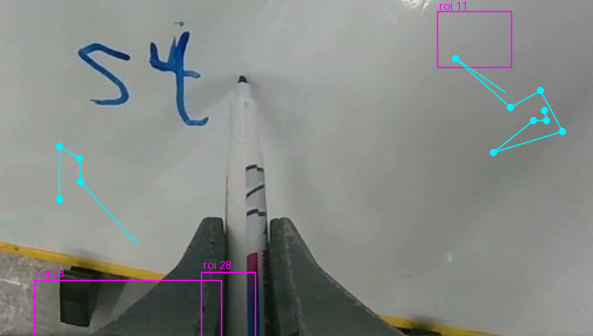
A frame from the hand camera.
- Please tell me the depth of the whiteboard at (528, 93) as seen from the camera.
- 18.1cm
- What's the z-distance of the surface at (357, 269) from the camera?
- 24.3cm
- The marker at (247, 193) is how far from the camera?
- 14.2cm
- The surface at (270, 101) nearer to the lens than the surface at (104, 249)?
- yes
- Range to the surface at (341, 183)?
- 21.1cm
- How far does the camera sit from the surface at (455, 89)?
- 18.2cm
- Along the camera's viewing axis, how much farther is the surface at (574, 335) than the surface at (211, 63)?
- 8.4cm
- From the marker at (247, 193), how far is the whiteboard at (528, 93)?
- 9.5cm
